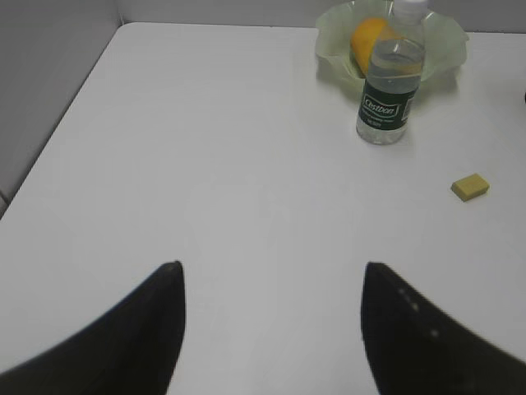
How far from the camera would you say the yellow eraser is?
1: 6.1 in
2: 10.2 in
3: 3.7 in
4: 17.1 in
4
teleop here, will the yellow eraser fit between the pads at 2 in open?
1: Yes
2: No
1
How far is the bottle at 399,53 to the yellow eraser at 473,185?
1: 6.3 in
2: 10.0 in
1
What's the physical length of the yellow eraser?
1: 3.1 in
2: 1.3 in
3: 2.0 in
2
